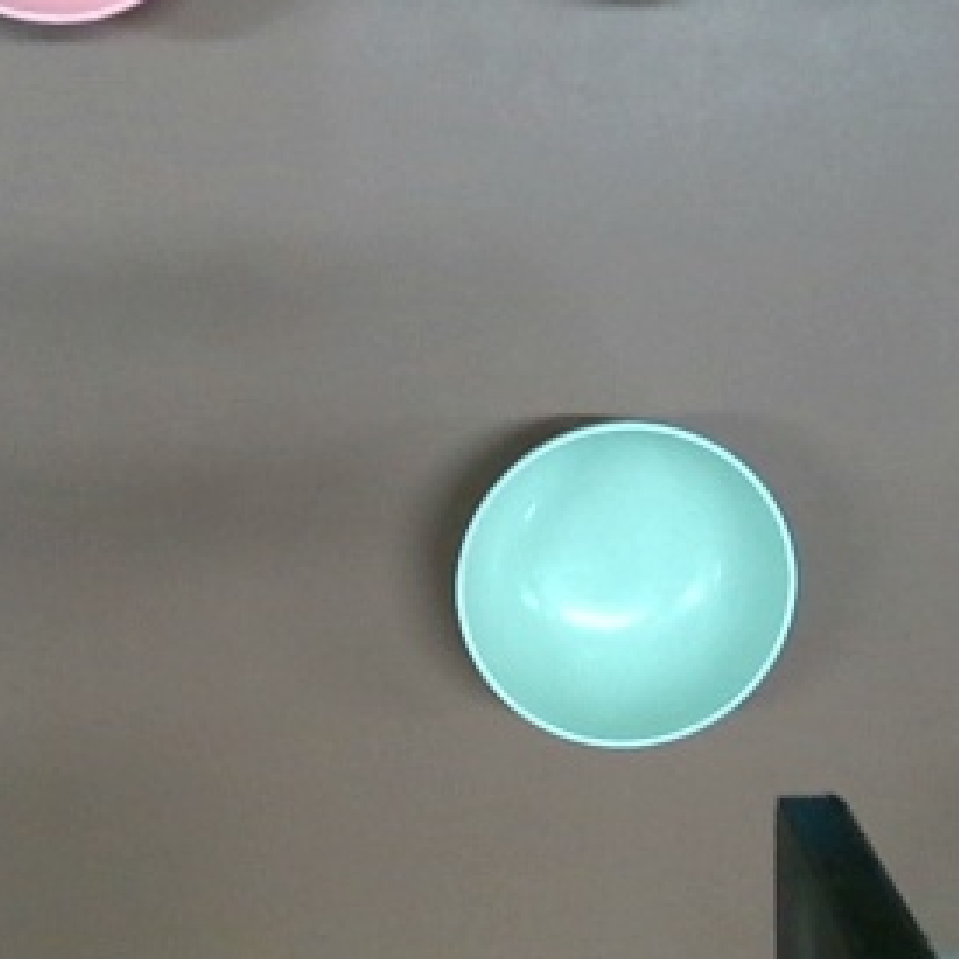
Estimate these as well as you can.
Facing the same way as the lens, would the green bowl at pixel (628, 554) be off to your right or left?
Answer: right
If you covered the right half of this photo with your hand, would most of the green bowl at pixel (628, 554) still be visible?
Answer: no
